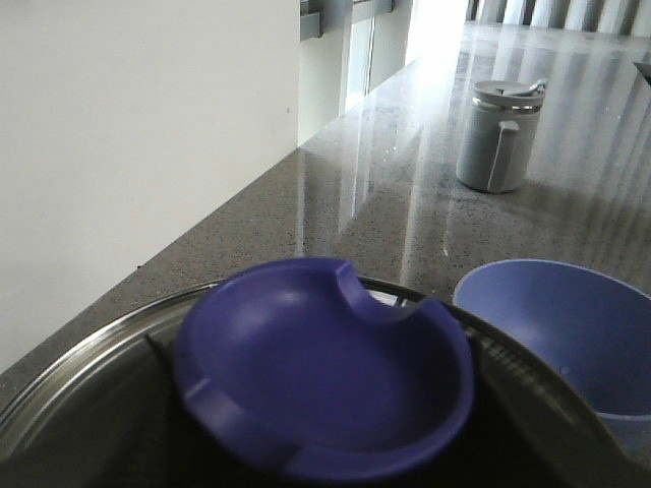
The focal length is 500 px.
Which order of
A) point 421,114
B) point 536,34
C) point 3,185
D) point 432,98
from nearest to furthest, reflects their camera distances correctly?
1. point 3,185
2. point 421,114
3. point 432,98
4. point 536,34

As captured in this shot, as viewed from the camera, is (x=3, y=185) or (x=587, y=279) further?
(x=587, y=279)

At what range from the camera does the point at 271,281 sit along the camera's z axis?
0.124 m

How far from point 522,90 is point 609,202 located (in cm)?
17.9

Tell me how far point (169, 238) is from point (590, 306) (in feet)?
1.215

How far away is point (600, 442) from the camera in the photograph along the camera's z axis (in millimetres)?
73

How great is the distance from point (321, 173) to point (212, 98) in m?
0.206

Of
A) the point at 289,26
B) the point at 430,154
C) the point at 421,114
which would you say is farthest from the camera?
the point at 421,114

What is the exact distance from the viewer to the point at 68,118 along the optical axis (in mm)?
344

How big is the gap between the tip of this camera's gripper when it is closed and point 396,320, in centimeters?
2.0

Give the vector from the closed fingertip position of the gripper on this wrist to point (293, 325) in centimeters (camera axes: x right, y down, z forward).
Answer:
(-0.7, -0.9, 0.3)

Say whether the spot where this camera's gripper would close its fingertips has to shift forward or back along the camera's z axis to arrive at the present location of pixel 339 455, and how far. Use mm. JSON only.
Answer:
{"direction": "back", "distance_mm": 35}

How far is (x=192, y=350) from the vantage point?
10.1cm

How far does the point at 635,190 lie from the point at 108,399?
0.736 m

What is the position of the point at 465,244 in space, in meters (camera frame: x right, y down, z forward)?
(0.146, 0.022, 0.525)

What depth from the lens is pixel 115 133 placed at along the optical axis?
387 mm

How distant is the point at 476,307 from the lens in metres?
0.372

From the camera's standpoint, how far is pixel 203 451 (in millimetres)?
98

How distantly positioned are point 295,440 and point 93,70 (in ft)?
1.124

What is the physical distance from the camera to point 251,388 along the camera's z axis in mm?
105

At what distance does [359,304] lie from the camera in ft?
0.399

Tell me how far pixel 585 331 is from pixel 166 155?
0.372 meters

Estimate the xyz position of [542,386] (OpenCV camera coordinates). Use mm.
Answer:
(38, 29, 89)

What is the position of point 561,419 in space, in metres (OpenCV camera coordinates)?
(0.037, 0.031, 0.080)

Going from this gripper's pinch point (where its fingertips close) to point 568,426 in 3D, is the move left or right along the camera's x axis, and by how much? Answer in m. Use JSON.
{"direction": "right", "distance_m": 0.038}

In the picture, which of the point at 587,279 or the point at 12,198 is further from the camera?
the point at 587,279

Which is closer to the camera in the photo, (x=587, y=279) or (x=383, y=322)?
(x=383, y=322)
